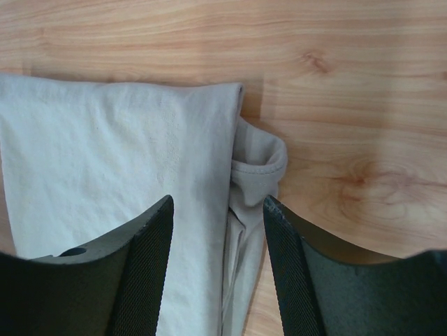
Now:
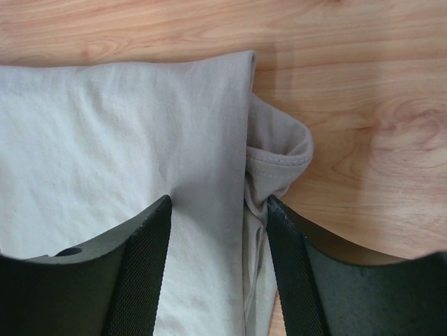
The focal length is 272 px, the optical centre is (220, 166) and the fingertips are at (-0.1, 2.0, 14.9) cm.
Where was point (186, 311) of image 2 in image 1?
[170, 305]
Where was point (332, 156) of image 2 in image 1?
[310, 198]
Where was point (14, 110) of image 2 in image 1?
[39, 116]
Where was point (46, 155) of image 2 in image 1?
[62, 155]
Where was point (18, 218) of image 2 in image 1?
[31, 209]
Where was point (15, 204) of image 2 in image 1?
[30, 197]
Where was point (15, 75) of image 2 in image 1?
[44, 86]
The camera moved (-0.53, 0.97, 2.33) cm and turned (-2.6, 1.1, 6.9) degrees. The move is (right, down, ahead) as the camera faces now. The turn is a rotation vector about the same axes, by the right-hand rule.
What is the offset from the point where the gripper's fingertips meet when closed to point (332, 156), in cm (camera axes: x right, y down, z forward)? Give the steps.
In image 1: (310, 198)
Lens distortion: small
Without the rotation = (310, 198) rotated by (2.6, -1.1, -6.9) degrees = (306, 175)
Parallax in x = 306 - 332 = -26 px
Pixels from centre = 306 - 220 = 86 px
Depth = (focal length × move right - pixels from centre × move ahead) / parallax = (272 × (-0.53) - 86 × 2.33) / (-26) = (-144.16 - 200.38) / (-26) = -344.54 / (-26) = 13.3 cm
Right of the camera = (x - centre x) × depth / focal length = (332 - 220) × 13.3 / 272 = 5.5 cm
Down from the camera = (y - centre y) × depth / focal length = (156 - 166) × 13.3 / 272 = -0.5 cm
From the fingertips = (right, down, depth) - fingertips = (5.5, -0.5, 13.3) - (-0.1, 2.0, 14.9) = (5.6, -2.5, -1.6) cm
If I closed now, would that point be between the fingertips? no
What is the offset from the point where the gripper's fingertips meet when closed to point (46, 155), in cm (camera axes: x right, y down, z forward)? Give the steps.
In image 1: (62, 155)
Lens distortion: small
Without the rotation = (62, 155) rotated by (2.6, -1.1, -6.9) degrees = (54, 162)
Parallax in x = 54 - 46 = 8 px, too small to triangulate
Depth by eye ≈ 18.5 cm
Right of the camera ≈ -12.0 cm
Down from the camera ≈ -0.8 cm
From the fingertips = (right, down, depth) - fingertips = (-12.0, -0.8, 18.5) - (-0.1, 2.0, 14.9) = (-11.9, -2.8, 3.6) cm
If I closed now, would that point be between the fingertips? no
